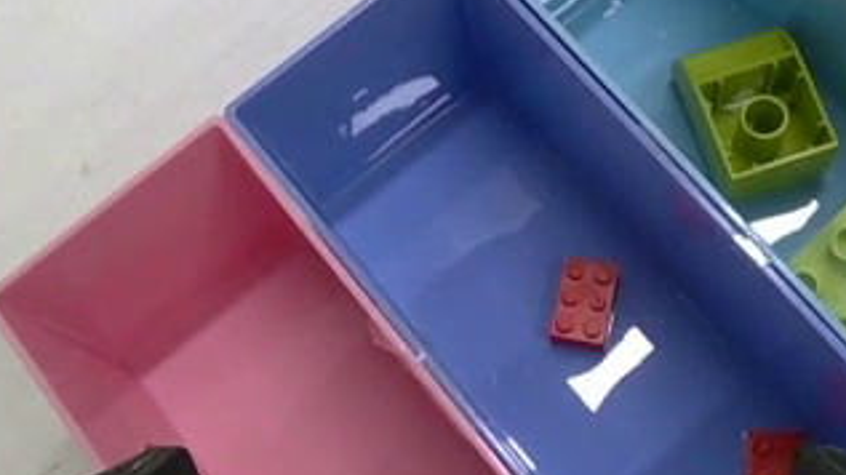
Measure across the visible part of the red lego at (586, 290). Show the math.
Actual size ≈ 2.5 cm
Opposite edges: (577, 346), (592, 259)
Size in the image = sqrt((592 - 577)^2 + (346 - 259)^2) = 88 px
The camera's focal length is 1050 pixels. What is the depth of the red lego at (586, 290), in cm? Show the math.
Distance from the camera = focal length * actual size / size in the image = 1050 * 2.5 / 88 = 29.8 cm
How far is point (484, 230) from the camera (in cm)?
31.3
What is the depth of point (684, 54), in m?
0.32
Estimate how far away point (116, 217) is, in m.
0.26
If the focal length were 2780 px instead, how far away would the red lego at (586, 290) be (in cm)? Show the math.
Distance from the camera = focal length * actual size / size in the image = 2780 * 2.5 / 88 = 79.0 cm
